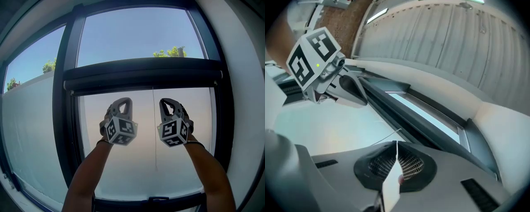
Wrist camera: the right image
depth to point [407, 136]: 15.9 cm
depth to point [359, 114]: 26.6 cm
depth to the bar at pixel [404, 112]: 19.4 cm
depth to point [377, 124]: 25.3 cm
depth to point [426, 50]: 95.4 cm
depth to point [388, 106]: 21.7 cm
